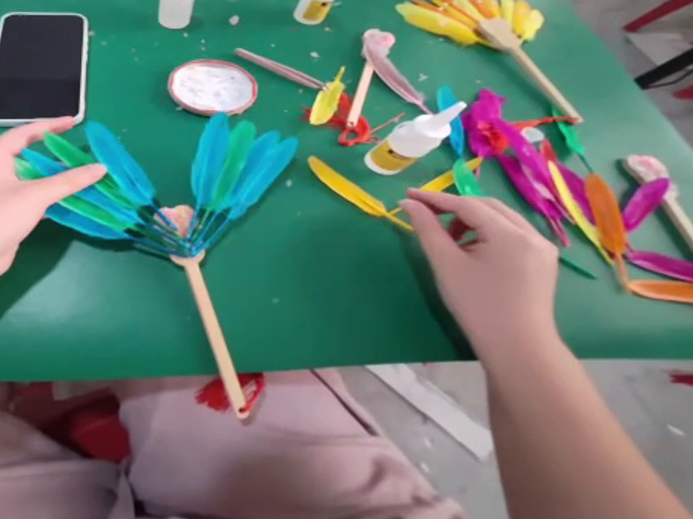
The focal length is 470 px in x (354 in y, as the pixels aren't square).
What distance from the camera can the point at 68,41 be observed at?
0.307 metres

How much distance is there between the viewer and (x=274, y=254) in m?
0.333

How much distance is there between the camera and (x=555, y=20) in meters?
0.527

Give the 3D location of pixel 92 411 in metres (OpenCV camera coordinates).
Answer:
(-0.247, 0.202, 0.484)

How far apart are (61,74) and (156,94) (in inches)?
3.21

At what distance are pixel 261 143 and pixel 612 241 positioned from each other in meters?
0.272

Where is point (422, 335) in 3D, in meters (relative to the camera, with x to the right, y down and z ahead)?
(0.042, 0.059, 0.363)

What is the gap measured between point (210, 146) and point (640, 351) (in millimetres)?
347

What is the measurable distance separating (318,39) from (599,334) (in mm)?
366

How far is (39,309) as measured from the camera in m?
0.268

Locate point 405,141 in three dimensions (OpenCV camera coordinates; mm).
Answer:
(41, -102, 331)

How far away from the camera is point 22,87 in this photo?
28.2 cm

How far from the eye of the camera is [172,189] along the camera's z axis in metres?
0.317

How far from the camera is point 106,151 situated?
26.4 centimetres

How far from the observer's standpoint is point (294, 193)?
35.3cm

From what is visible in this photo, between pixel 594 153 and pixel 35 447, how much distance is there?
546 millimetres

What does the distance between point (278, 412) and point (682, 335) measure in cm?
28.3

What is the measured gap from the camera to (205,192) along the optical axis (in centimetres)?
30.0
